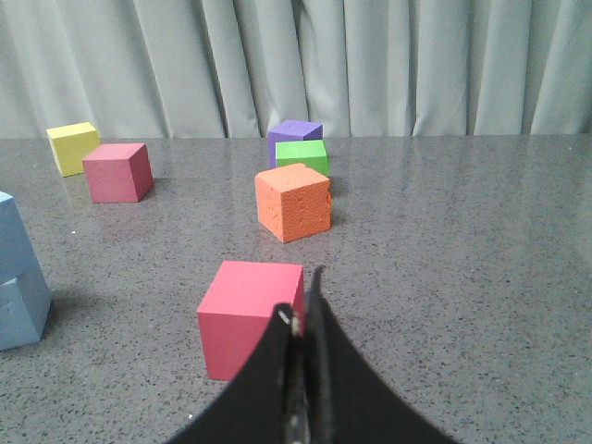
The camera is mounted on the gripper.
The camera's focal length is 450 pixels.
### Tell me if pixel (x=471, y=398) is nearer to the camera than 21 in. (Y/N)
Y

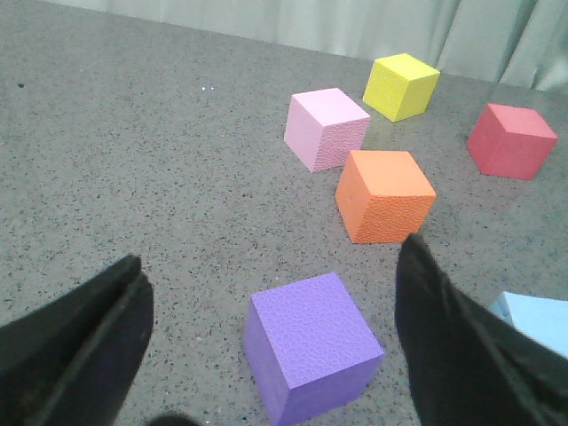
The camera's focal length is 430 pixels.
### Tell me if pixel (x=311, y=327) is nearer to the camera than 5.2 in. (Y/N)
N

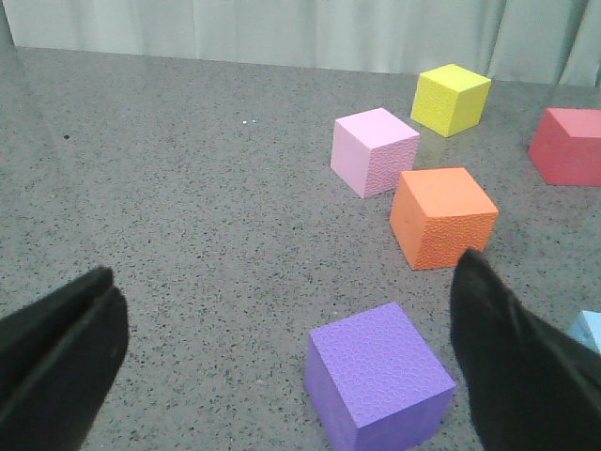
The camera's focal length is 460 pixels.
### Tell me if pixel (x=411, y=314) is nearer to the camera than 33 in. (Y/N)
Y

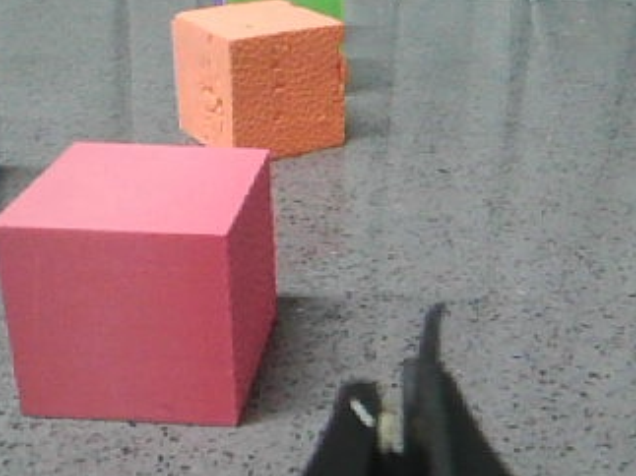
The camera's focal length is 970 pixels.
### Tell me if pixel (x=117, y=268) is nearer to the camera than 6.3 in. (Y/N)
N

